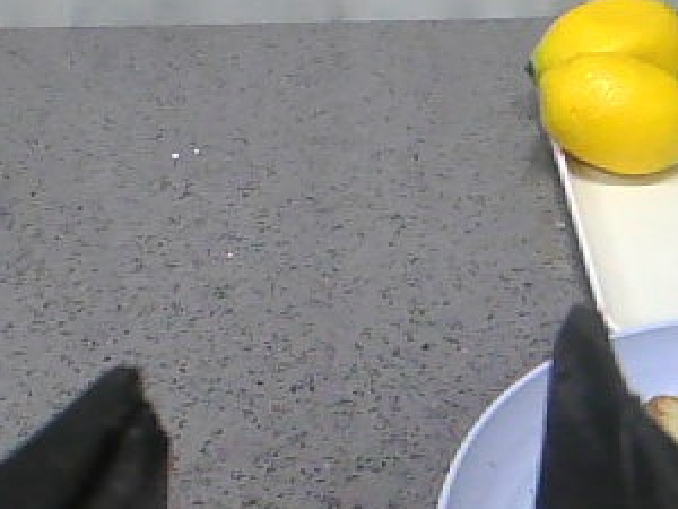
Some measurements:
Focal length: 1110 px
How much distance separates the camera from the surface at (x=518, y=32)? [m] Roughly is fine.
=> about 0.71 m
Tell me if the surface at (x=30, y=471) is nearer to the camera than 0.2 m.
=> yes
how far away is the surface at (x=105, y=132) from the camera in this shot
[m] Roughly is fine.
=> about 0.62 m
